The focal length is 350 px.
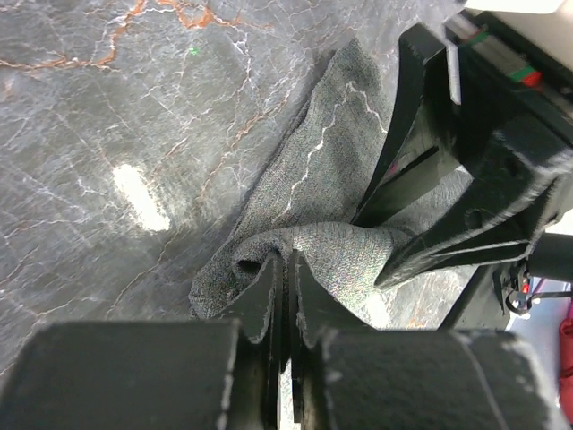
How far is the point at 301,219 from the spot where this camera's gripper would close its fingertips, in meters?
0.055

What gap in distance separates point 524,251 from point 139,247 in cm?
17.9

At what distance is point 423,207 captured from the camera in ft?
0.778

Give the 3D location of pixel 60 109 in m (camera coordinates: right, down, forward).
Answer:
(-0.080, -0.037, 0.120)

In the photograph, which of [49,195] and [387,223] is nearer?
[49,195]

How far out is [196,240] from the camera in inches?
6.25

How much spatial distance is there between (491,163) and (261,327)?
0.326 feet

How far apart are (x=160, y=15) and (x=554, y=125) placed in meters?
0.147

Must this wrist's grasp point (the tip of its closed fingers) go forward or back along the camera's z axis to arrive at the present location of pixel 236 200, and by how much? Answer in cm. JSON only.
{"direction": "forward", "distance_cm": 2.3}

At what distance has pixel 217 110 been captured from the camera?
0.161 m

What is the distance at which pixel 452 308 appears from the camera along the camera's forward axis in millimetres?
362

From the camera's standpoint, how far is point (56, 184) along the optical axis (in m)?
0.121

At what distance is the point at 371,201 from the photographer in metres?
0.199

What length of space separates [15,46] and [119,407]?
0.427ft

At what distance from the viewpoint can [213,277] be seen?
16.3 centimetres

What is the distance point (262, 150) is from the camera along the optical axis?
180mm

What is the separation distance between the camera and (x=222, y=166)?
16.5 centimetres

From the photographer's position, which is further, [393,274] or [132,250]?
[393,274]

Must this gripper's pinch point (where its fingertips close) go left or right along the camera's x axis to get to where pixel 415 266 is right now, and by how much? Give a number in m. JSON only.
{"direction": "right", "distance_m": 0.067}

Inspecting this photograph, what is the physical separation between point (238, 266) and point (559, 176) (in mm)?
127

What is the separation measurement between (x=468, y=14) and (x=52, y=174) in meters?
0.166

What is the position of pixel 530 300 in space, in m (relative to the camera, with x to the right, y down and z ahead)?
(0.323, 0.114, 0.470)

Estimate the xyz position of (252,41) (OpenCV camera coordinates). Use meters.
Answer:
(-0.019, -0.085, 0.171)

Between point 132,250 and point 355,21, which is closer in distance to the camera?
point 132,250

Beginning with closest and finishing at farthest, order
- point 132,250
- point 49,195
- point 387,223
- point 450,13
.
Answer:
point 49,195 < point 132,250 < point 387,223 < point 450,13

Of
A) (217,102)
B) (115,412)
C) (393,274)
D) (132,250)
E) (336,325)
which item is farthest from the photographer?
(393,274)

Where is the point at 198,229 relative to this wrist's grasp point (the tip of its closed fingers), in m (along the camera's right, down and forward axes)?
(-0.041, -0.013, 0.010)
